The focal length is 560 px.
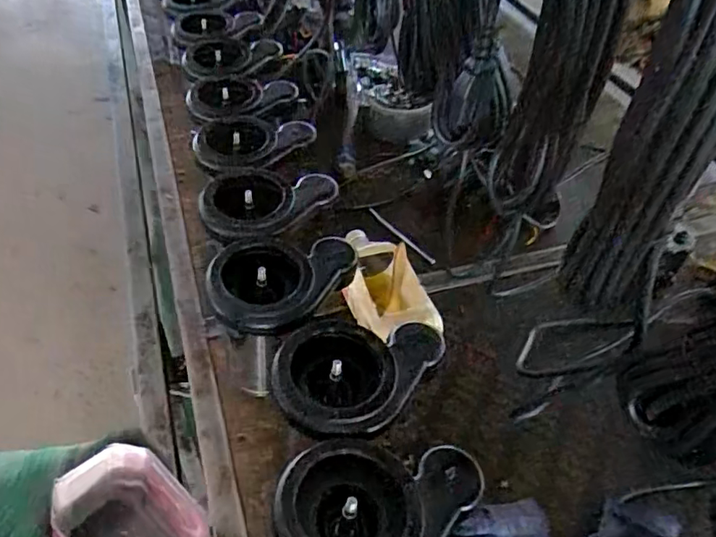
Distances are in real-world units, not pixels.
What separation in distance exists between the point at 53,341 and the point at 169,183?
1.092m

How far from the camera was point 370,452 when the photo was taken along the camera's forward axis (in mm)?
463

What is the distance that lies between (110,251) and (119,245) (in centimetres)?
3.7

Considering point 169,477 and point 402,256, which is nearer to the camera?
point 169,477

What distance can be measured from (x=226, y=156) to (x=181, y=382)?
14.49 inches

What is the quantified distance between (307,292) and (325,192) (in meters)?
0.170

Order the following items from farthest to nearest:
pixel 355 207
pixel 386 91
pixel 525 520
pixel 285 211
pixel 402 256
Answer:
pixel 386 91, pixel 355 207, pixel 402 256, pixel 285 211, pixel 525 520

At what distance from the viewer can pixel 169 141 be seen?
3.209 feet

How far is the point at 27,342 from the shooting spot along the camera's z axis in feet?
5.671

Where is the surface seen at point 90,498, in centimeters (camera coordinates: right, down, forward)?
(-19.1, 16.5, 37.2)

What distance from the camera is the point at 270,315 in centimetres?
55.7

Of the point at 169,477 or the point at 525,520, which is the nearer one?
the point at 169,477

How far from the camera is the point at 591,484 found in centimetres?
66.5

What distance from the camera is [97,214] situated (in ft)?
5.786

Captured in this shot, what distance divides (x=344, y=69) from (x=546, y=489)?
2.728ft

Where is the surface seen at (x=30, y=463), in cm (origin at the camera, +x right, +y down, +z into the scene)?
(-22.5, 13.4, 35.2)

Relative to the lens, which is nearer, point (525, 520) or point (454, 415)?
point (525, 520)

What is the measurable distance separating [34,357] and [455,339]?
4.969 ft

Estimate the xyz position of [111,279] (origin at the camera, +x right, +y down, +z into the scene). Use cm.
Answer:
(-79.6, 3.5, 170.6)

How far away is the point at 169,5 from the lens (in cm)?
105.0

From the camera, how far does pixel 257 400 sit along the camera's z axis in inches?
27.14

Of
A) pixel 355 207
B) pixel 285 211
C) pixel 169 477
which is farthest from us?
pixel 355 207

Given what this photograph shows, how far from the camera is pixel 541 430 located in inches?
27.58
